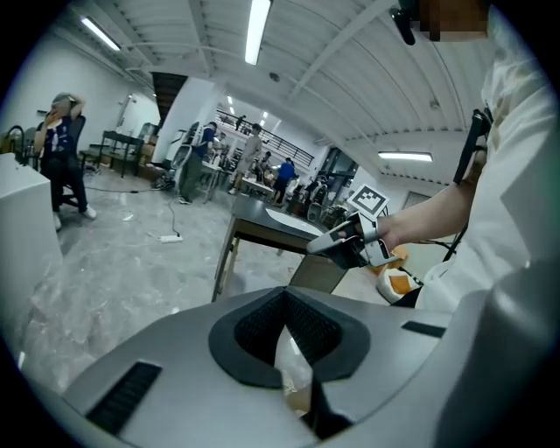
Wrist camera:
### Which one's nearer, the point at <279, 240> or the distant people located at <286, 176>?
the point at <279, 240>

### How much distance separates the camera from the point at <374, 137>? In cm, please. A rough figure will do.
233 cm

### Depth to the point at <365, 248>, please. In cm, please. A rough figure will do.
23 cm

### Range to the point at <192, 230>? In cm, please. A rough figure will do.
148 cm

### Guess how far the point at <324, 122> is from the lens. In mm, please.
2822 mm

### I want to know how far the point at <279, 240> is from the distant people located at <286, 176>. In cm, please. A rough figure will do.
384 cm

